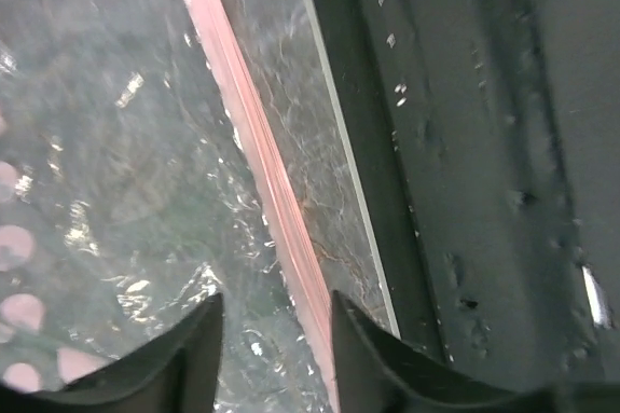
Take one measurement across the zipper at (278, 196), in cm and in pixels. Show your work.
Real size ≈ 1.6 cm
Opposite edges: (262, 203), (292, 192)
Size in pixels = √((292 − 262)² + (203 − 192)²) = 32 px
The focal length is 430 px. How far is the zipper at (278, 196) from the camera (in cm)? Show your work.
Distance = focal length × real size ÷ size in pixels = 430 × 1.6 ÷ 32 = 21.5 cm
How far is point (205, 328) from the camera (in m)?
0.11
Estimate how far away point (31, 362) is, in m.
0.24
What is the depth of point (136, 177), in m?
0.23
